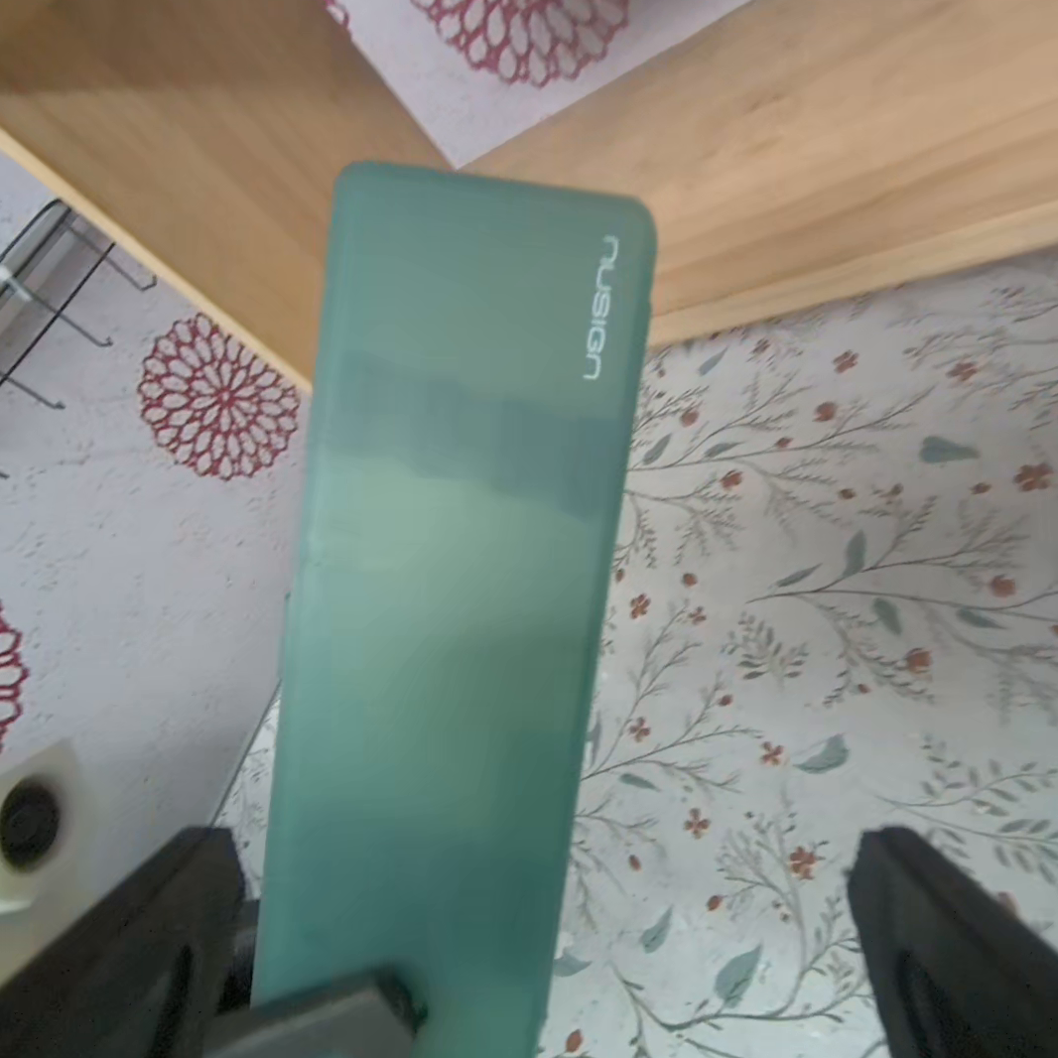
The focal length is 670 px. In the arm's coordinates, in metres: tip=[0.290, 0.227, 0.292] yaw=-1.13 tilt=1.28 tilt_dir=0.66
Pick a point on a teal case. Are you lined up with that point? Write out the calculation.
Teal case: pixel (490, 284)
Spot straight below the gripper: (962, 1046)
Offset right in the picture ≈ 0.004 m
Offset up in the picture ≈ 0.100 m
Picture right, in the arm's axes = (cos(yaw), sin(yaw)) = (cos(-1.13), sin(-1.13)) = (0.427, -0.904)
Picture up, in the arm's axes = (-sin(yaw), cos(yaw)) = (0.904, 0.427)
Move = offset right × picture right + offset up × picture up = 0.004 × (0.427, -0.904) + 0.100 × (0.904, 0.427) = (0.092, 0.039) m
Target = tip + move = (0.290, 0.227) + (0.092, 0.039) = (0.382, 0.266) m
Distance to move = √(0.092² + 0.039²) = 0.100 m
Lined up (within 0.02 m)? 0.100 ≥ 0.02, so no
